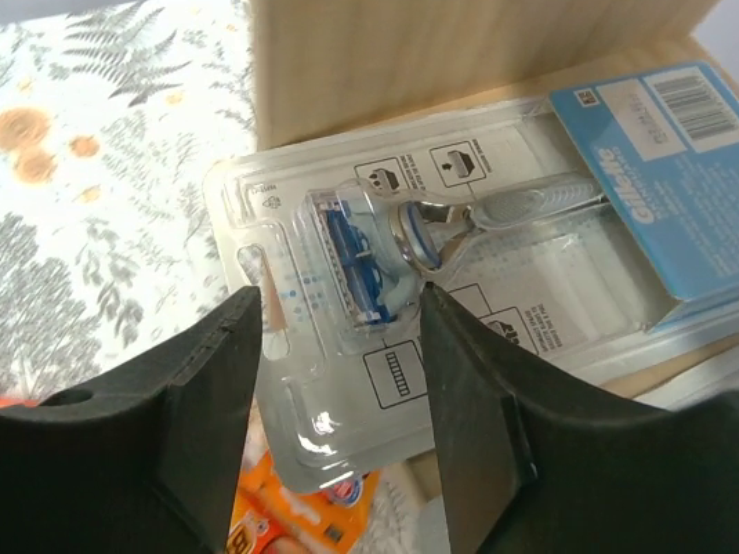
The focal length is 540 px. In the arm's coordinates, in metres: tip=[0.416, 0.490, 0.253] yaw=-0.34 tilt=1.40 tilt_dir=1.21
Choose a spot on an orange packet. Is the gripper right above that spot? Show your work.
Orange packet: at (332, 518)
Spot straight below the gripper: (337, 310)
Error right in the image ≈ 0.016 m
Error up in the image ≈ -0.046 m
Image right, in the arm's axes = (cos(yaw), sin(yaw)) = (cos(-0.34), sin(-0.34)) = (0.943, -0.333)
Image up, in the arm's axes = (-sin(yaw), cos(yaw)) = (0.333, 0.943)
Move = error right × image right + error up × image up = 0.016 × (0.943, -0.333) + (-0.046) × (0.333, 0.943) = (0.000, -0.049) m
Goal = tip + move = (0.416, 0.490) + (0.000, -0.049) = (0.416, 0.441) m
Length of the move = √(0.000² + (-0.049)²) = 0.049 m
Lined up (within 0.02 m)? 0.049 ≥ 0.02, so no
